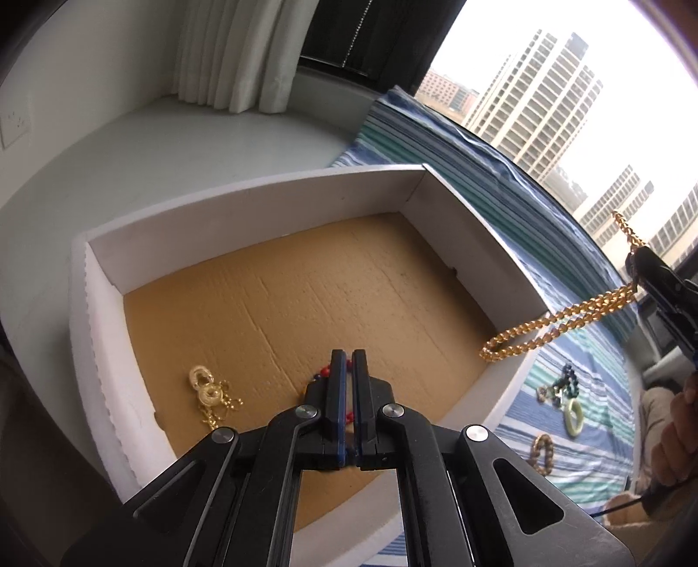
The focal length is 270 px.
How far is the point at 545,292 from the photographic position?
52.5cm

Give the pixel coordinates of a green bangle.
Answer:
(574, 417)

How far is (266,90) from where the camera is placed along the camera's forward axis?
50.9 centimetres

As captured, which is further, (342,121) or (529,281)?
(342,121)

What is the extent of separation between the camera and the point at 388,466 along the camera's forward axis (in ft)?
0.214

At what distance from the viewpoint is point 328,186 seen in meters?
0.308

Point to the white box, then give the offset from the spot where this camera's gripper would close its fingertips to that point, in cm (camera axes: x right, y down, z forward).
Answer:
(262, 196), offset (-8.8, -13.0, 12.9)

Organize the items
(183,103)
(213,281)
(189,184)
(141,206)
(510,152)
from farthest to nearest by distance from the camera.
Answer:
(510,152)
(183,103)
(189,184)
(141,206)
(213,281)

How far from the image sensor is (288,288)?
0.997 feet

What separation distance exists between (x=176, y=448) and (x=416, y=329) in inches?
11.87

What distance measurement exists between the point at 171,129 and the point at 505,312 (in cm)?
73.8

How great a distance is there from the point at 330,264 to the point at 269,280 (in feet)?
0.273

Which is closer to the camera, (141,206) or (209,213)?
(209,213)

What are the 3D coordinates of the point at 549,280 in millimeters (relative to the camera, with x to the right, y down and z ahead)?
(529, -20, 564)

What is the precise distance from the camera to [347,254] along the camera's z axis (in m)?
0.362

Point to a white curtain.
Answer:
(236,52)

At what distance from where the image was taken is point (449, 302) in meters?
0.380

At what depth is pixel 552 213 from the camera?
54.3 centimetres

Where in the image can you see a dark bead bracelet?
(567, 384)

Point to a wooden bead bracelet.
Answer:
[543, 452]

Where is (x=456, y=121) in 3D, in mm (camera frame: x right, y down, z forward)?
(314, -478, 617)

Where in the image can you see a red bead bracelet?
[325, 373]

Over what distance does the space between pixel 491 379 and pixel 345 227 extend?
0.285m
